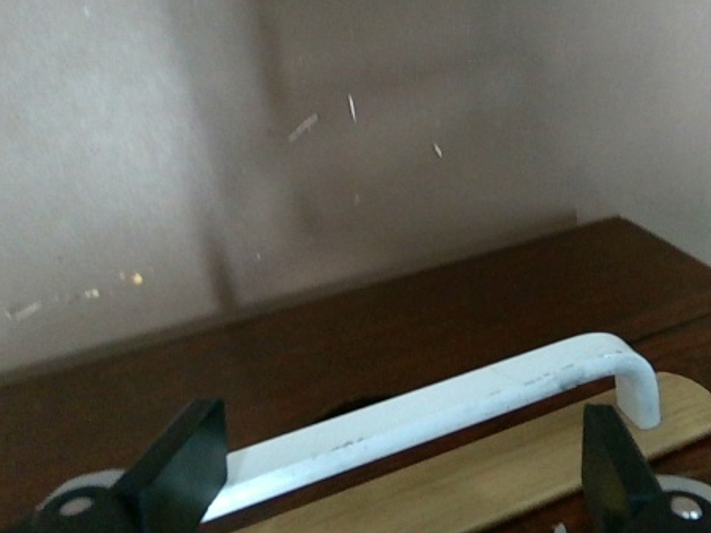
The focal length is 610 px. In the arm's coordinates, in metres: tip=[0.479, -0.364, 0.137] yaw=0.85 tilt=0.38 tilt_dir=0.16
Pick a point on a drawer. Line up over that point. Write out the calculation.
Drawer: at (454, 489)
Going straight down, the gripper lands at: (404, 419)
Gap right in the image ≈ 0.015 m
Gap up in the image ≈ -0.031 m
Image right, in the arm's axes = (cos(yaw), sin(yaw)) = (cos(0.85), sin(0.85)) = (0.660, 0.751)
Image up, in the arm's axes = (-sin(yaw), cos(yaw)) = (-0.751, 0.660)
Move = gap right × image right + gap up × image up = 0.015 × (0.660, 0.751) + (-0.031) × (-0.751, 0.660) = (0.033, -0.009) m
Target = tip + move = (0.479, -0.364) + (0.033, -0.009) = (0.512, -0.373) m
Length of the move = √(0.033² + (-0.009)²) = 0.034 m
Lined up before moving (within 0.02 m)? 0.034 ≥ 0.02, so no
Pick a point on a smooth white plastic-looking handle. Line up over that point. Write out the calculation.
Smooth white plastic-looking handle: at (454, 410)
Going straight down, the gripper lands at: (404, 419)
Gap right in the image ≈ 0.012 m
Gap up in the image ≈ 0.004 m
Image right, in the arm's axes = (cos(yaw), sin(yaw)) = (cos(0.85), sin(0.85)) = (0.660, 0.751)
Image up, in the arm's axes = (-sin(yaw), cos(yaw)) = (-0.751, 0.660)
Move = gap right × image right + gap up × image up = 0.012 × (0.660, 0.751) + 0.004 × (-0.751, 0.660) = (0.005, 0.012) m
Target = tip + move = (0.479, -0.364) + (0.005, 0.012) = (0.484, -0.352) m
Length of the move = √(0.005² + 0.012²) = 0.013 m
Lined up before moving (within 0.02 m)? 0.013 < 0.02, so yes
